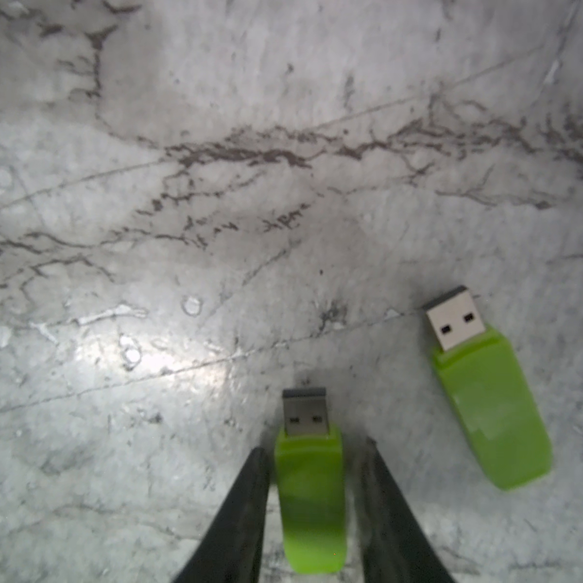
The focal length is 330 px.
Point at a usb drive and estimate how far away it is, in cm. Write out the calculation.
Pixel: (475, 363)
Edges: (443, 296), (530, 480)
Size in the image = √((530 - 443)² + (480 - 296)²) = 204 px
Real size ≈ 5.5 cm
Distance = focal length · real size / size in the image = 330 · 5.5 / 204 = 8.9 cm
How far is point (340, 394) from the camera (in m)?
0.094
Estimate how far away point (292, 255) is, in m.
0.085
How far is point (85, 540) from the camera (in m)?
0.106
